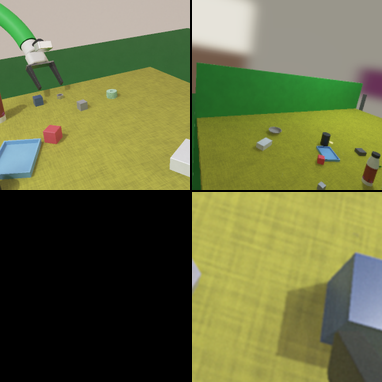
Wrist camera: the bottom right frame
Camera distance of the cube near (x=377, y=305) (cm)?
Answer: 13.7 centimeters
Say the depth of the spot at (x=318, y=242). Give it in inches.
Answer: 6.7 inches
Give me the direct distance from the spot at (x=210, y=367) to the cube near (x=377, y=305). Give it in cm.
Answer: 5.7 centimeters
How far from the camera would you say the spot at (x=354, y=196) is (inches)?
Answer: 7.3 inches
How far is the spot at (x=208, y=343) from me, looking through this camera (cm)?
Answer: 14.0 centimeters
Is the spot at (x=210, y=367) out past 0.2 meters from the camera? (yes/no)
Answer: no
